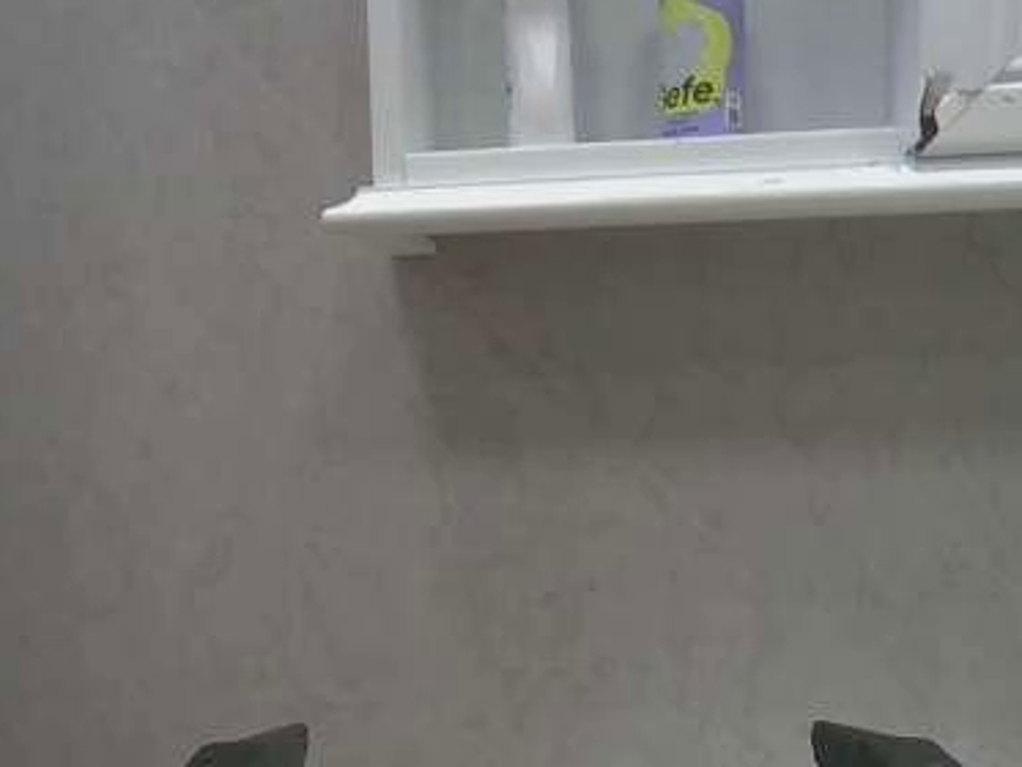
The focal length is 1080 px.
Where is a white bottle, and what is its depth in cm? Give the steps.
Position in the image: (535, 15)
Edge pixels: (503, 14), (569, 11)
Span in the image = sqrt((569 - 503)**2 + (14 - 11)**2) = 66 px
True span ~ 3.4 cm
Distance from the camera = focal length * true span / span in the image = 1080 * 3.4 / 66 = 55.6 cm
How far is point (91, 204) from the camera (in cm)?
66.5
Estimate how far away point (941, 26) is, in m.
0.486
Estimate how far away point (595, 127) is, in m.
0.652
